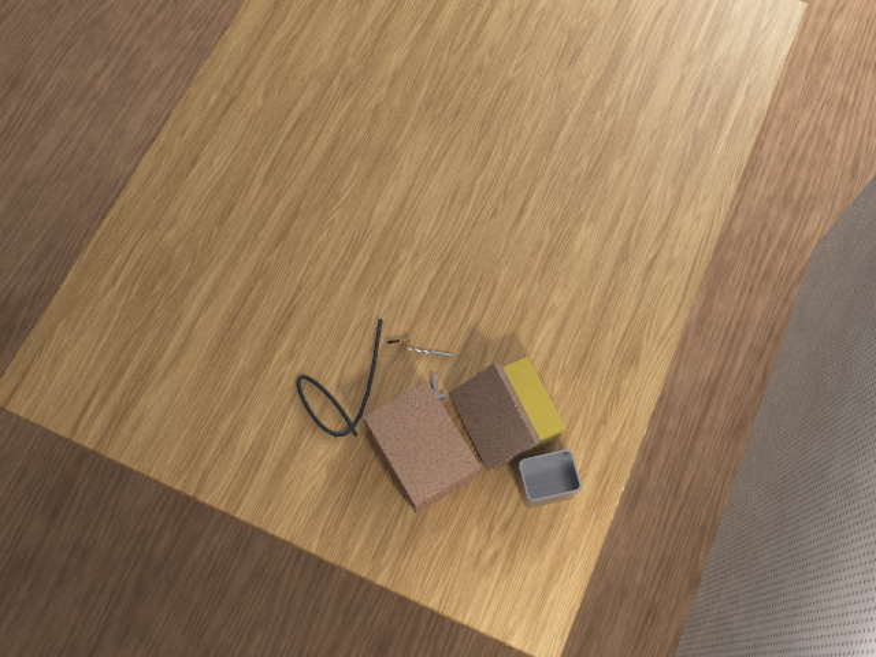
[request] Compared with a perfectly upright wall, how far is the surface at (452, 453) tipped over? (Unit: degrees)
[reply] 90°
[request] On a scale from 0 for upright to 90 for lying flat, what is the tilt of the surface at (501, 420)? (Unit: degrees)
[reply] 56°
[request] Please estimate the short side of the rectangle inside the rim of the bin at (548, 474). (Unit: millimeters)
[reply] 48 millimeters
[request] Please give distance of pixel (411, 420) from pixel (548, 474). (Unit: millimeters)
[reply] 187 millimeters
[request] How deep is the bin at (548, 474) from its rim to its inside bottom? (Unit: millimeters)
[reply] 44 millimeters
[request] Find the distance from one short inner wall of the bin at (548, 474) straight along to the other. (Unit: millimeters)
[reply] 63 millimeters
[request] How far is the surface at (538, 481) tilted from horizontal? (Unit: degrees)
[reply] 0°
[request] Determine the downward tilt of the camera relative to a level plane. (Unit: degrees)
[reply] 69°
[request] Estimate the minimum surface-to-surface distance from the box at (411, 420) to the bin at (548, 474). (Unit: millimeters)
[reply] 47 millimeters
